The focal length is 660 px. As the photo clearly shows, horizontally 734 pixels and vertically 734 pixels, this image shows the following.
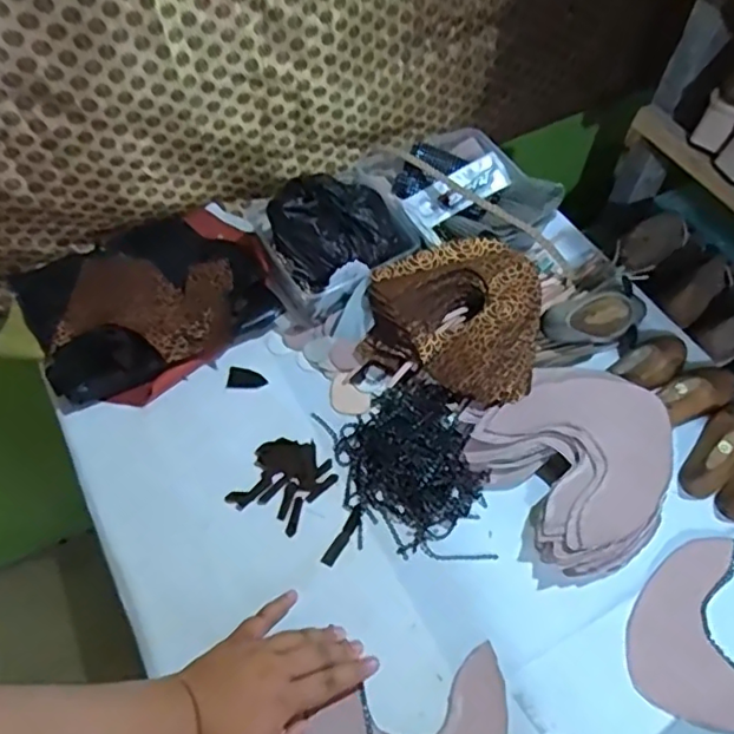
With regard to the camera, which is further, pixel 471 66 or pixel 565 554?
pixel 471 66

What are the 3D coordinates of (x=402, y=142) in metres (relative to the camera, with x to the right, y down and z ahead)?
(0.050, -0.313, 0.924)

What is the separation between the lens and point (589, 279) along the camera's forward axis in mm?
829

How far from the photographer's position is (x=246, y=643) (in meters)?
0.540

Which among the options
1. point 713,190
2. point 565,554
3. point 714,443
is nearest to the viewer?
point 565,554

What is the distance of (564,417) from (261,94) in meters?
0.495

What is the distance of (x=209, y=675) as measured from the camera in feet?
1.700

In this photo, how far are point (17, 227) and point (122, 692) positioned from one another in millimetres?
547

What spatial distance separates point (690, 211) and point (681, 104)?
25.7 centimetres

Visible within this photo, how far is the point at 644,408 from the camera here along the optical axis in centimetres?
67.1

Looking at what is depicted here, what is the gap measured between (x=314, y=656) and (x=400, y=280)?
394 millimetres

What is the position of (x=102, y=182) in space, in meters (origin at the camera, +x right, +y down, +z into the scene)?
(-0.301, -0.210, 0.754)

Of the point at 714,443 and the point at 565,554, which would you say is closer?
the point at 565,554

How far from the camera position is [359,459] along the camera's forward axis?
0.682 meters

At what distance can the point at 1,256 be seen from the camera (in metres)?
0.801

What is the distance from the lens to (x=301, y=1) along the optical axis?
2.267 ft

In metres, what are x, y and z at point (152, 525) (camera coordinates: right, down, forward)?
(-0.203, 0.151, 0.629)

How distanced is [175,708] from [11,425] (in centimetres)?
80.9

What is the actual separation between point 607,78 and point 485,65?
27.6cm

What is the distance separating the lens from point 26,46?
0.599m

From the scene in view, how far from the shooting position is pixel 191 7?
2.134 ft

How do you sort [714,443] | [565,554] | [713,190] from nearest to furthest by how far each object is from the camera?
[565,554]
[714,443]
[713,190]

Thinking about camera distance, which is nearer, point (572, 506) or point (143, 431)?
point (572, 506)
